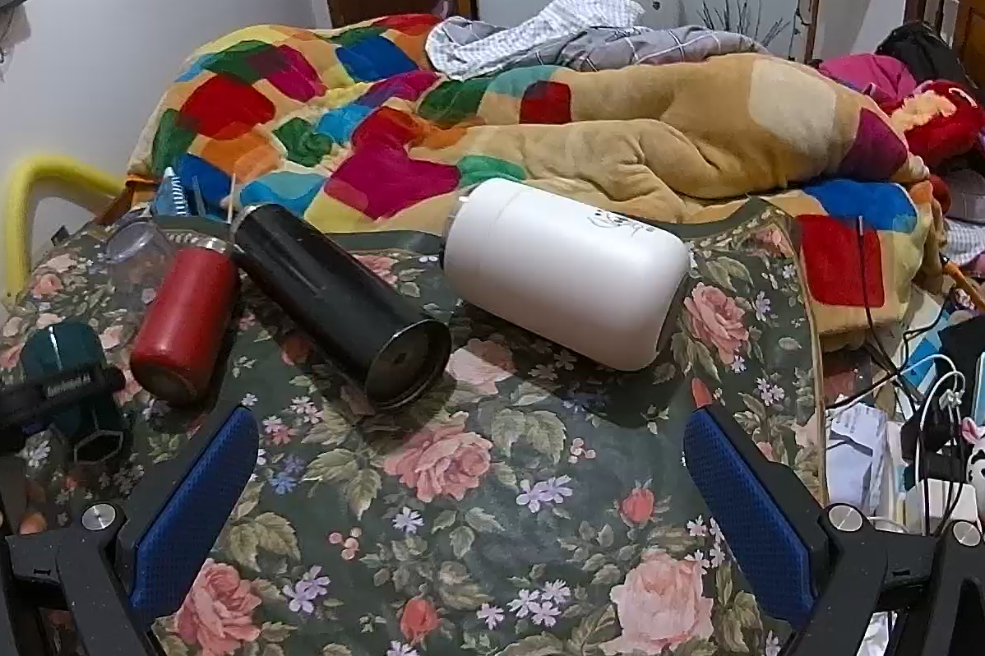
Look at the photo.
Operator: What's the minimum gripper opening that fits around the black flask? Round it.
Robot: Approx. 6 centimetres.
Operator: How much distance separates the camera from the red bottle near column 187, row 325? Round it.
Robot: Approx. 31 centimetres.
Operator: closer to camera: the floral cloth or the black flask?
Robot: The floral cloth.
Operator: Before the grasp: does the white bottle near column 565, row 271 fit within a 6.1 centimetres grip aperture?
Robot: No.
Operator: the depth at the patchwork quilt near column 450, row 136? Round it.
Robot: Approx. 72 centimetres.
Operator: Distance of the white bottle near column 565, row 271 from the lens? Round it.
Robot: Approx. 27 centimetres.
